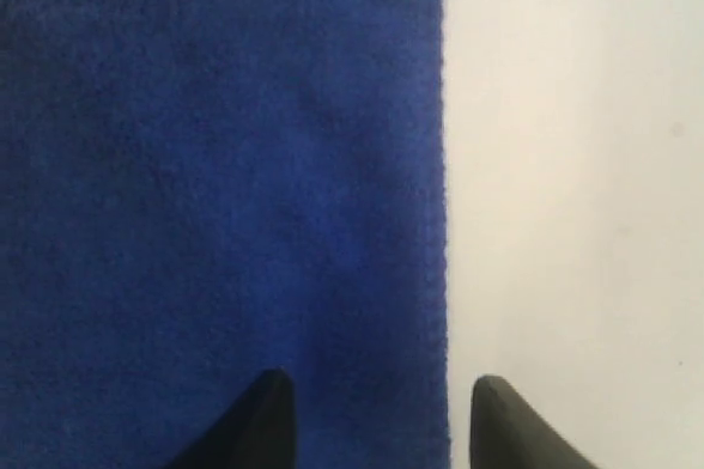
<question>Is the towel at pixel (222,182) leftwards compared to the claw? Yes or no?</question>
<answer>Yes.</answer>
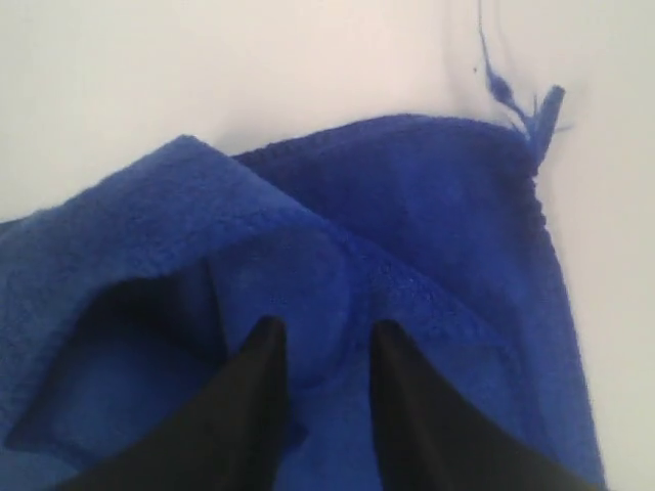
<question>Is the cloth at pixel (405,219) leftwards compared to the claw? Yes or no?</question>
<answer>No.</answer>
